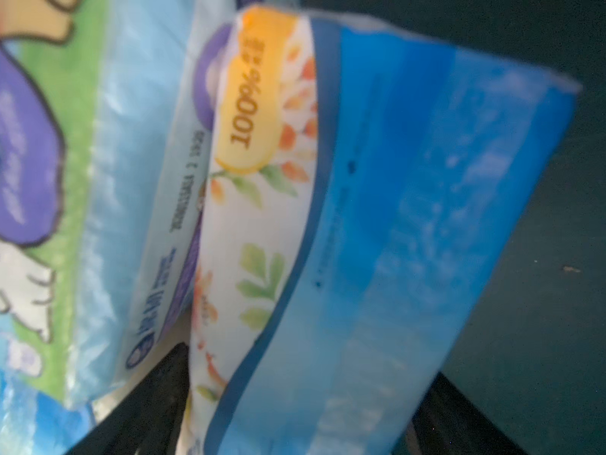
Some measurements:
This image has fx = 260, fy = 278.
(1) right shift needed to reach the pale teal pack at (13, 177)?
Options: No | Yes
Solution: No
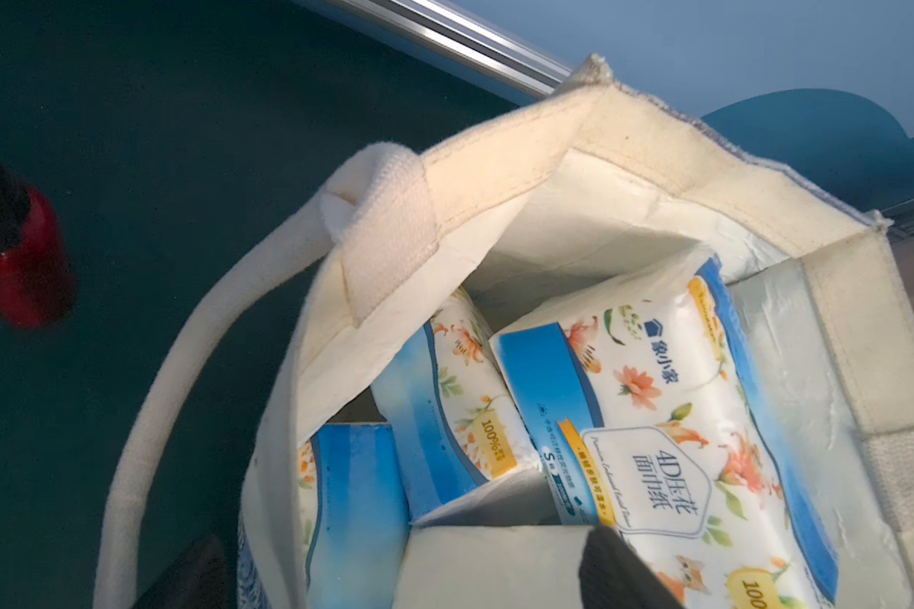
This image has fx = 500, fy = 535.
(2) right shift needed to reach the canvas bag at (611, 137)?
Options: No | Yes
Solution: Yes
